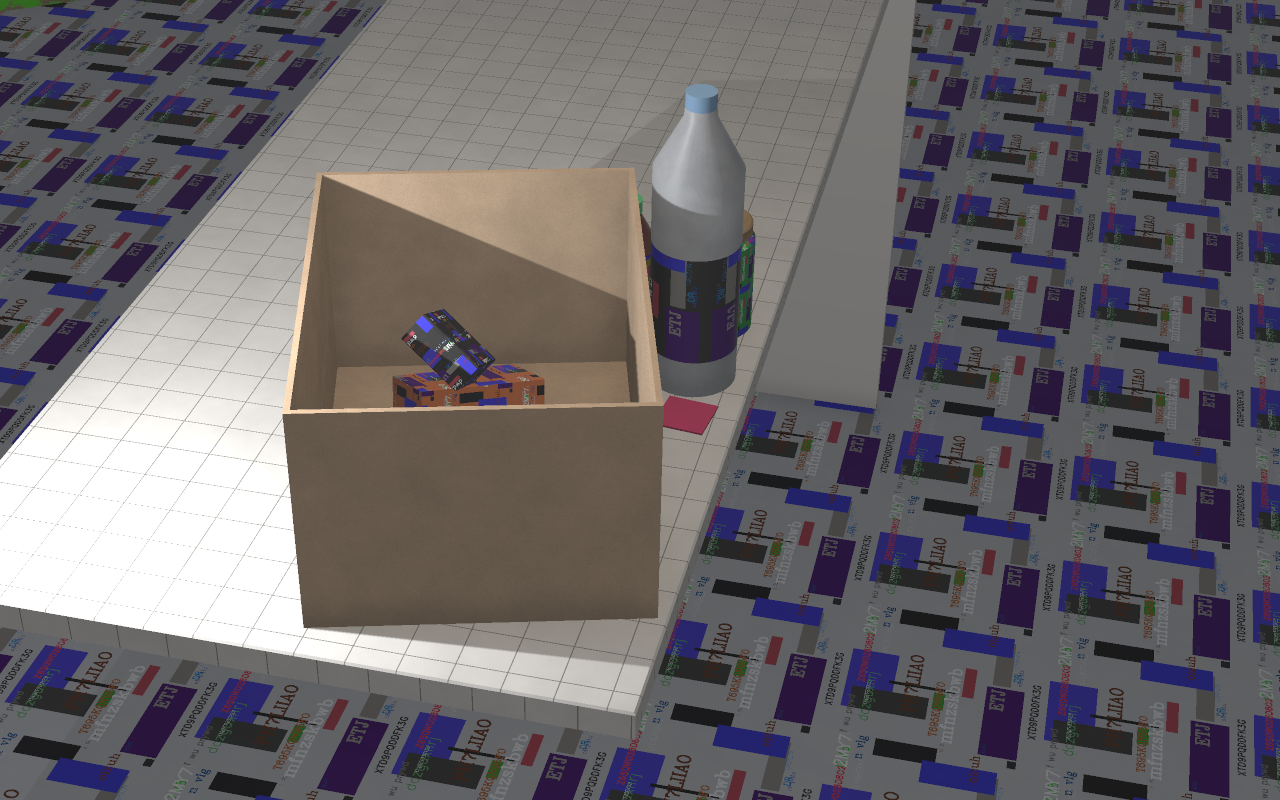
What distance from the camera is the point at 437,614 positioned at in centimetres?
175.2

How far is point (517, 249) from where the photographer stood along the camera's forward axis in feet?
6.599

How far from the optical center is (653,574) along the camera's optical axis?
1.742m

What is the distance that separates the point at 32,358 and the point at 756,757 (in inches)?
63.95

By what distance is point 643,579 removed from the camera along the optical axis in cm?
174.5

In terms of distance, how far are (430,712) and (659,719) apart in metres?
0.334

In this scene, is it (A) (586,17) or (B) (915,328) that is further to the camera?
(B) (915,328)

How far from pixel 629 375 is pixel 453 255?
208mm

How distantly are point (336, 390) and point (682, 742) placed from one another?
1125 millimetres

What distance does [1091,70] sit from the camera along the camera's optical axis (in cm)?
485.8

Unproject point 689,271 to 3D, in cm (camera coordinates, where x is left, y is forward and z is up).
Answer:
(-4.7, 196.6, 12.2)

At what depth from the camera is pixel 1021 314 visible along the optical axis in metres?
3.959

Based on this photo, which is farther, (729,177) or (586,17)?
(586,17)

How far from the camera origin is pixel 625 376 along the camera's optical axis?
2.070 m

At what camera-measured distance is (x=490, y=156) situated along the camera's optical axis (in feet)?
8.065

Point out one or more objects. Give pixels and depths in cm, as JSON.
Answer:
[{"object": "box", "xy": [448, 349], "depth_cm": 180.4}]

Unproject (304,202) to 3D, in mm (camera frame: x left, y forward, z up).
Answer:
(382, 2359, 225)

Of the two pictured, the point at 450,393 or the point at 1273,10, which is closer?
the point at 450,393
